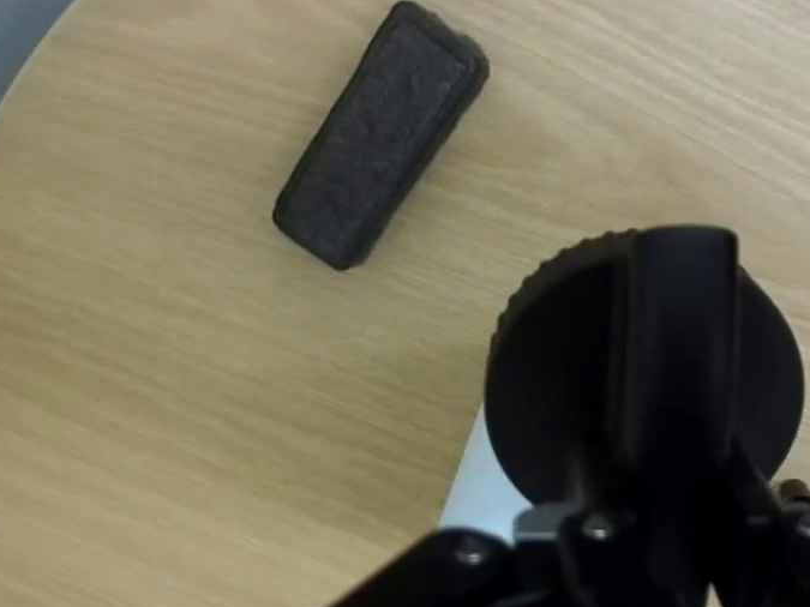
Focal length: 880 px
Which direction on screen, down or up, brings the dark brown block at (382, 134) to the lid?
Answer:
Down
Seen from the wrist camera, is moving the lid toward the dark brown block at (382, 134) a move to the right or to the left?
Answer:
Left
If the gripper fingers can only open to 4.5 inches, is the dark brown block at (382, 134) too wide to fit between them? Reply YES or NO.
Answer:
NO
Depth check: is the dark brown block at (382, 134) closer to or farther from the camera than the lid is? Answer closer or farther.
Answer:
Farther
